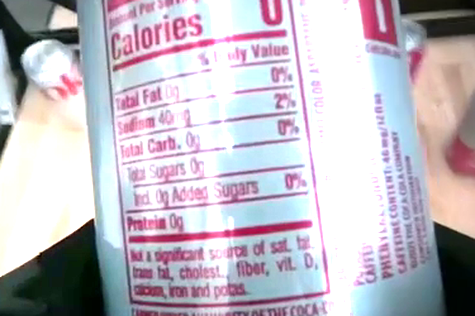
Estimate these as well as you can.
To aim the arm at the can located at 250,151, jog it 1 cm left and 3 cm up.
